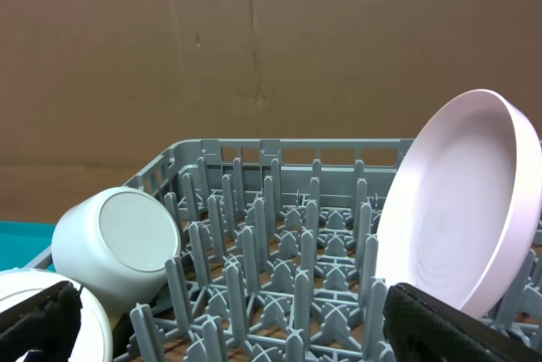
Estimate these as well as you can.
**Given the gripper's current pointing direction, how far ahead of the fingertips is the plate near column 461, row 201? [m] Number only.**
0.145

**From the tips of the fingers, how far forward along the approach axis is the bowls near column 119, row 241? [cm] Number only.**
15.3

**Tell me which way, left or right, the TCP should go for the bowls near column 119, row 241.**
left

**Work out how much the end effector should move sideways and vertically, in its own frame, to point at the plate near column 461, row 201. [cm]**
right by 17.3 and down by 4.5

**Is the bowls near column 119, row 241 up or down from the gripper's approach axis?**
down

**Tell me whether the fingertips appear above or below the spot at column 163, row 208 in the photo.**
below

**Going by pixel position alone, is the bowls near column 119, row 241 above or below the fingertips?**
above

